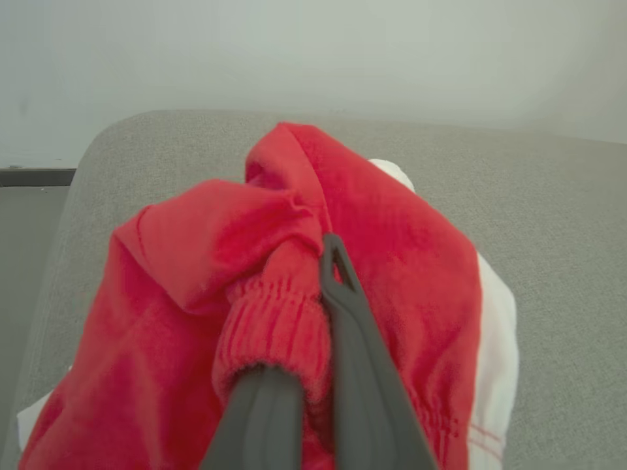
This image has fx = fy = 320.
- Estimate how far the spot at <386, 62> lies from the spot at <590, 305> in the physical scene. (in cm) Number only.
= 51.3
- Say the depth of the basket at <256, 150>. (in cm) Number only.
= Not found
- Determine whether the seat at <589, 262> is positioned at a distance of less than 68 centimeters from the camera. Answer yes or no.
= Yes
